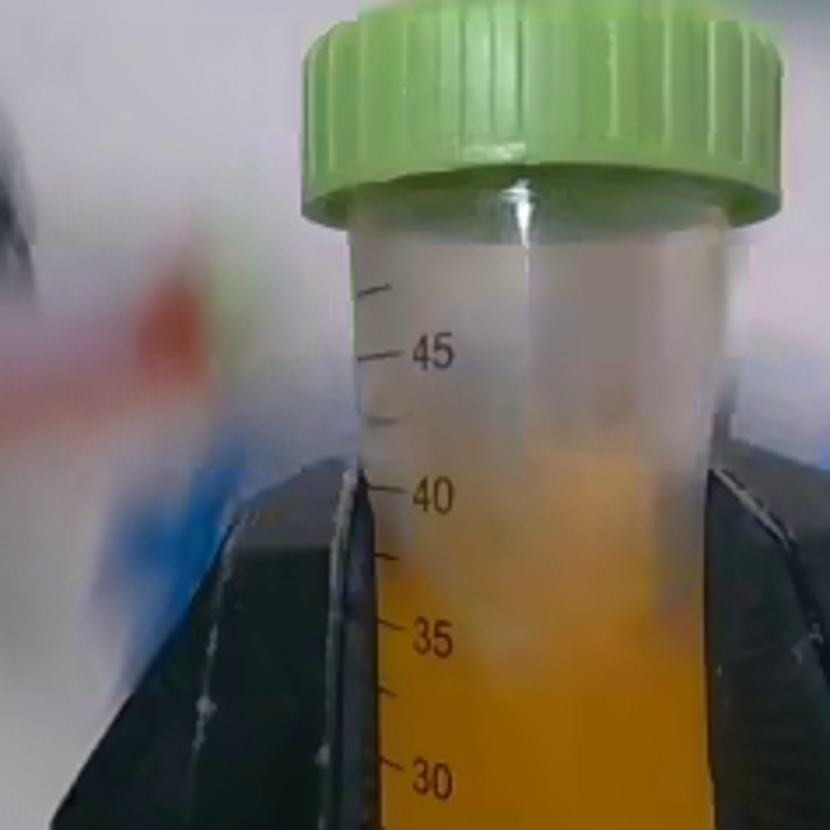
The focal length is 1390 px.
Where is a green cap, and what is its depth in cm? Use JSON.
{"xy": [541, 71], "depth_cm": 8.0}
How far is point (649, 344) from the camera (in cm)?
8.6
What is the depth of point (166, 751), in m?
0.066
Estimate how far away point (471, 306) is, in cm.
8.5
